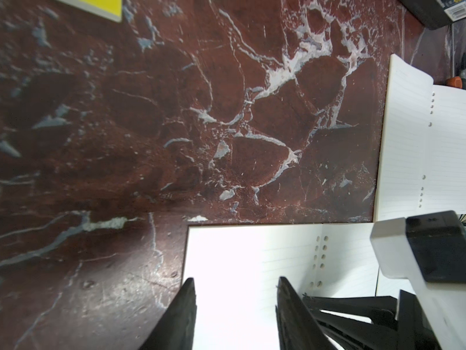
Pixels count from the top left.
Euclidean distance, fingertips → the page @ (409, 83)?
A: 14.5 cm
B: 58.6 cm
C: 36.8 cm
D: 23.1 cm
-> C
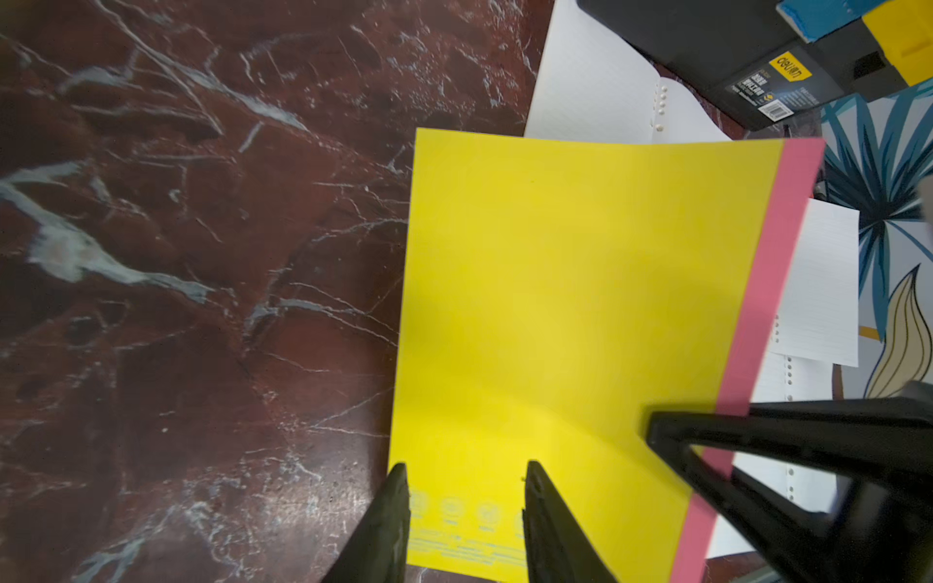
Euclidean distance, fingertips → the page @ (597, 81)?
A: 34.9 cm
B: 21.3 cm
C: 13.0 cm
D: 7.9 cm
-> A
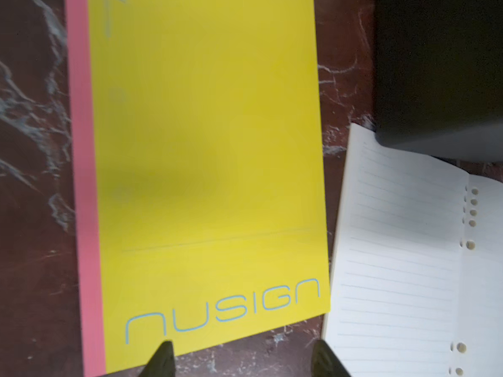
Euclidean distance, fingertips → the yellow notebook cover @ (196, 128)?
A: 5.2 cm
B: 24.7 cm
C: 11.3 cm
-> C
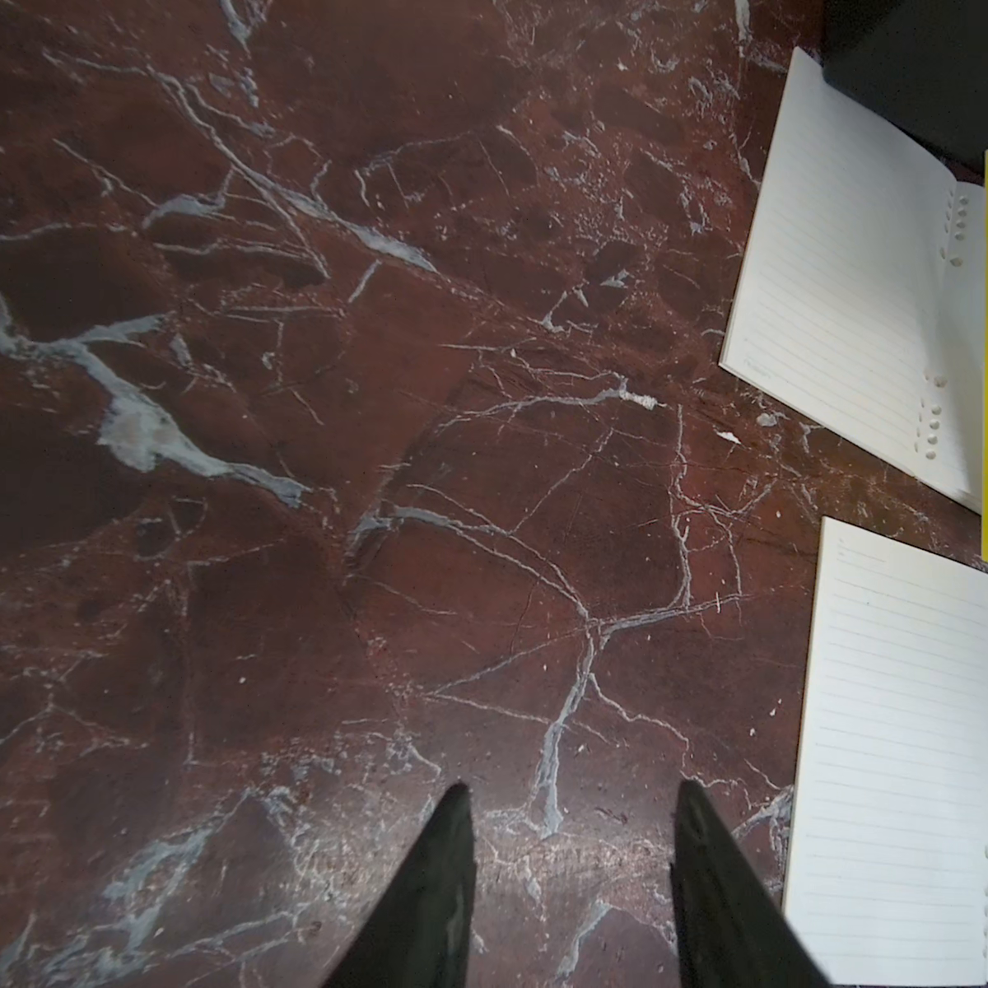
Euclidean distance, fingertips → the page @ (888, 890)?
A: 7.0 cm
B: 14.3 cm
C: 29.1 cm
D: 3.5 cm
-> C
